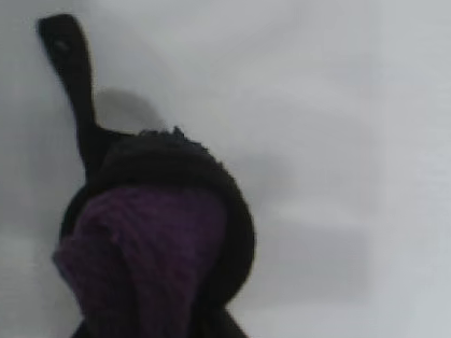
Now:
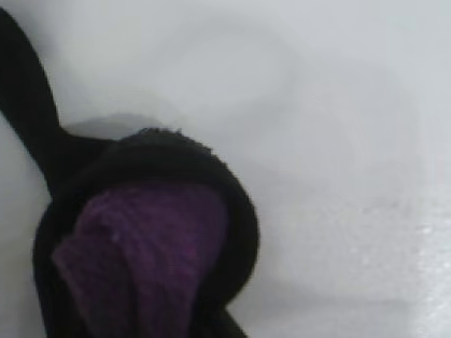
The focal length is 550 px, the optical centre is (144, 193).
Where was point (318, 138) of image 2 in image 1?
[245, 25]
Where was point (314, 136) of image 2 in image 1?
[242, 23]
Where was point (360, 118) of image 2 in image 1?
[279, 6]
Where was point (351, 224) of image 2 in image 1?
[273, 95]
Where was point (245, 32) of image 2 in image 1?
out of view
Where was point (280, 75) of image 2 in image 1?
out of view
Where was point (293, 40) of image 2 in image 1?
out of view
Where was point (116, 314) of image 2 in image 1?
on the gripper
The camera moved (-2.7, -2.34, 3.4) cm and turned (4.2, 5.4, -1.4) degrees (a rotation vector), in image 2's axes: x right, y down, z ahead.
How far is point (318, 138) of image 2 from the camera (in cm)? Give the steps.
Match in image 1: (245, 25)
Lens distortion: small
Corrected for the turn = (245, 25) rotated by (-4.2, -5.4, 1.4) degrees = (194, 72)
Disparity in x = 194 - 318 = -124 px
Pixels from centre = 194 - 144 = 50 px
Depth = (focal length * move right - pixels from centre * move ahead) / disparity = (550 * (-2.7) - 50 * 3.4) / (-124) = (-1485 - 170) / (-124) = -1655 / (-124) = 13.3 cm
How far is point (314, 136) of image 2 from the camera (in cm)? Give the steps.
Match in image 1: (242, 23)
Lens distortion: small
Corrected for the turn = (242, 23) rotated by (-4.2, -5.4, 1.4) degrees = (191, 70)
Disparity in x = 191 - 314 = -123 px
Pixels from centre = 191 - 144 = 47 px
Depth = (focal length * move right - pixels from centre * move ahead) / disparity = (550 * (-2.7) - 47 * 3.4) / (-123) = (-1485 - 159.8) / (-123) = -1644.8 / (-123) = 13.4 cm
